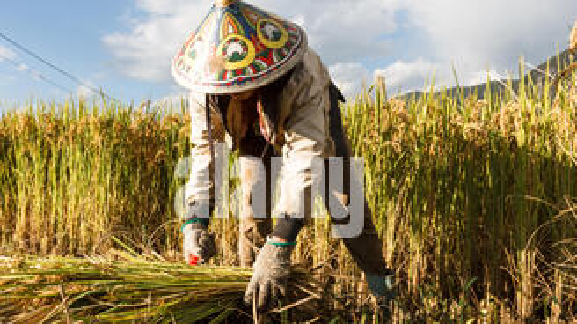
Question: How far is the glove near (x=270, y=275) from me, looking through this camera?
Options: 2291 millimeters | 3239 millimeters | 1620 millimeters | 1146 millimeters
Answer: 1620 millimeters

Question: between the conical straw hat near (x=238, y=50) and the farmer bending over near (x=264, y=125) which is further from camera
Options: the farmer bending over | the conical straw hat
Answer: the farmer bending over

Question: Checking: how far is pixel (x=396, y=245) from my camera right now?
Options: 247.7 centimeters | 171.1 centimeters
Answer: 247.7 centimeters

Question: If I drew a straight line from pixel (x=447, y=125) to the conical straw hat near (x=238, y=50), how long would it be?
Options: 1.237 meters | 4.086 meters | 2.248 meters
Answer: 1.237 meters

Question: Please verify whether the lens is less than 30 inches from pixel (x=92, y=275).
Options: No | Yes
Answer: No

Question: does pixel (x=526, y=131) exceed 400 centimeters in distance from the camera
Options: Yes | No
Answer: No

